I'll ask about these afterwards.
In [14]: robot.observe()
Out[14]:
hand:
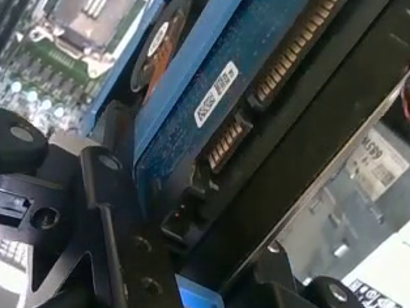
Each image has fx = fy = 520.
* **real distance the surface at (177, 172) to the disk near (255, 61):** 29 millimetres
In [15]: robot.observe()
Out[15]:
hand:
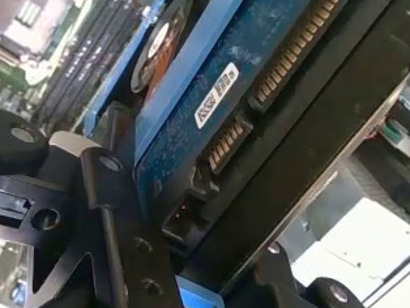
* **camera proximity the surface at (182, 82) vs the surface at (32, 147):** the surface at (32, 147)
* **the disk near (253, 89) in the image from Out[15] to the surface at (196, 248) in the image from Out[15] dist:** 37 millimetres
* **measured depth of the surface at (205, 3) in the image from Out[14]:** 148 millimetres
